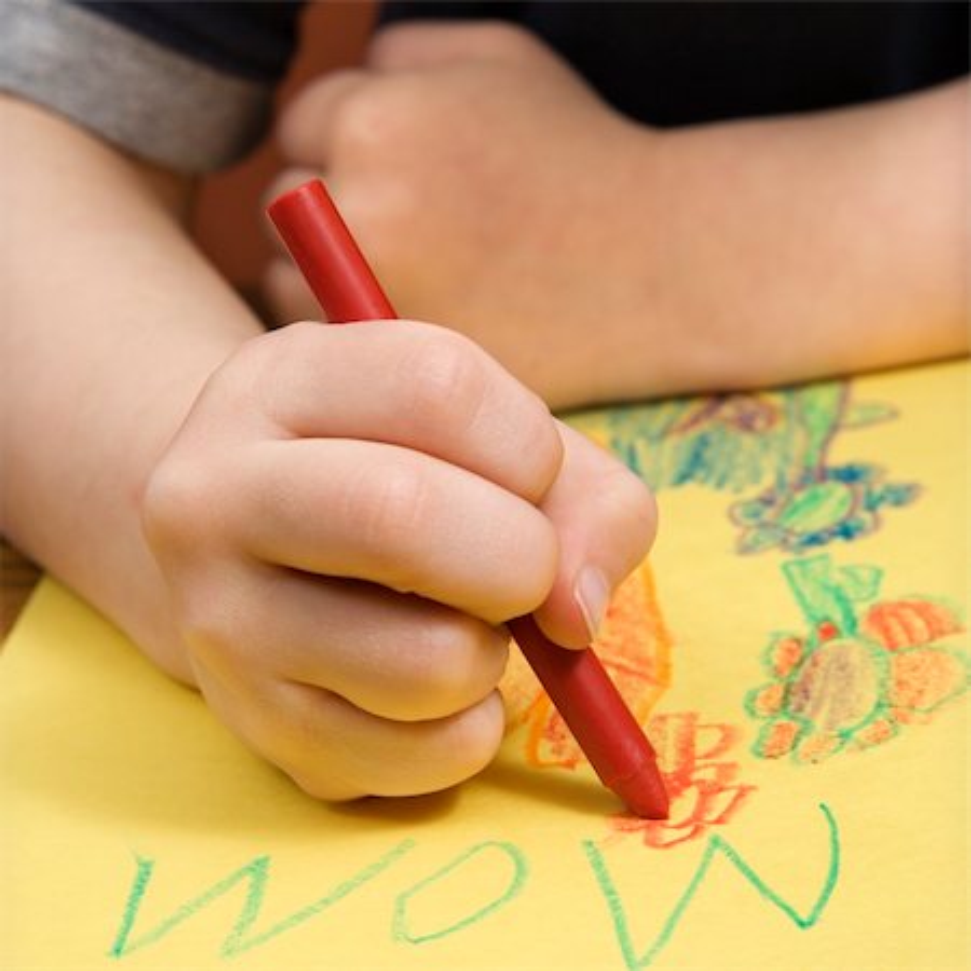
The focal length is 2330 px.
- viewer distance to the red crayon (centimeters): 28.3
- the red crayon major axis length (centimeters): 8.8
